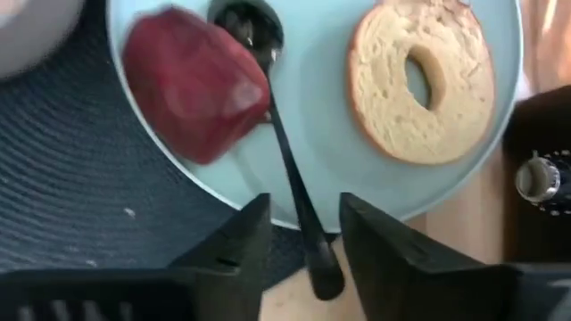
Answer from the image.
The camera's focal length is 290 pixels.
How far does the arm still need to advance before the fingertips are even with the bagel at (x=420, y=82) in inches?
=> 3.8
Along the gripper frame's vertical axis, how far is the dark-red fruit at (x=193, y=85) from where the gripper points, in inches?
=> up 1.6
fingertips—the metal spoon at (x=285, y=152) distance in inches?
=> 2.7
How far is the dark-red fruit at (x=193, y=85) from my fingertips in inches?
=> 2.9
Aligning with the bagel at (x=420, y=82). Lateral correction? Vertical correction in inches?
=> right 3.0; up 1.4
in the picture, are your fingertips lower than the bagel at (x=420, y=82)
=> yes
